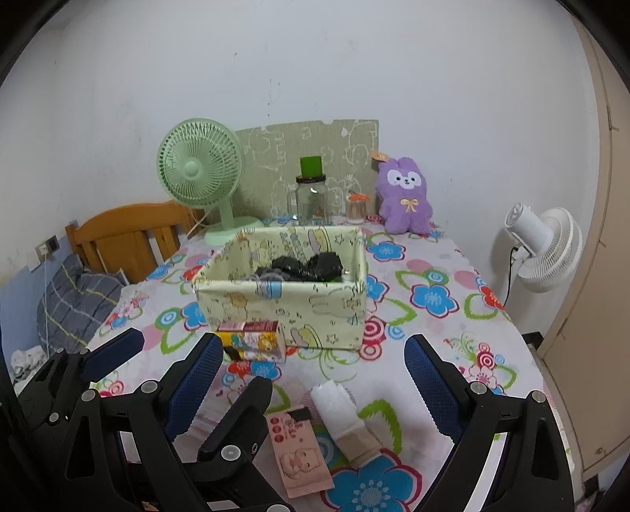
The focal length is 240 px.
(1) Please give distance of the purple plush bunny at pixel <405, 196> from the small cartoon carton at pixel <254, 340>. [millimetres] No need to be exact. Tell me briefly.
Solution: Close to 474mm.
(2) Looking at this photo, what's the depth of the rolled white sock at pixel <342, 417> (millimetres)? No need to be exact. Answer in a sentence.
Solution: The camera is 191mm from the rolled white sock at pixel <342, 417>.
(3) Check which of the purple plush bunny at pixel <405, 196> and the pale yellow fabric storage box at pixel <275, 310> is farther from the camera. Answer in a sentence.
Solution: It would be the purple plush bunny.
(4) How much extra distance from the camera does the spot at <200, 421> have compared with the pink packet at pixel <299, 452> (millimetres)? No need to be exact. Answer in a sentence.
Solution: That's about 33mm.
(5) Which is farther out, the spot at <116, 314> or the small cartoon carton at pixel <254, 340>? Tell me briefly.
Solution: Looks like the spot at <116, 314>.
